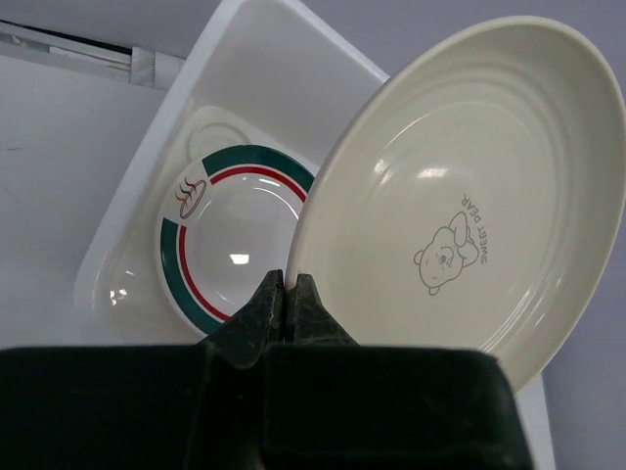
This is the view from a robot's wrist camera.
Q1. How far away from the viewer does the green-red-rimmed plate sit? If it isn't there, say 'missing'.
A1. ~38.9 centimetres

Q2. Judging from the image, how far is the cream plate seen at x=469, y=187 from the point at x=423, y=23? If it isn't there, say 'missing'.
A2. ~24.5 centimetres

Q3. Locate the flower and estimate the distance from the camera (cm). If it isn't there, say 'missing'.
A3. missing

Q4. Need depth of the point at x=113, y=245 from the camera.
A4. ~32.4 centimetres

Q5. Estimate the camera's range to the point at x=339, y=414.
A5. ~3.1 centimetres

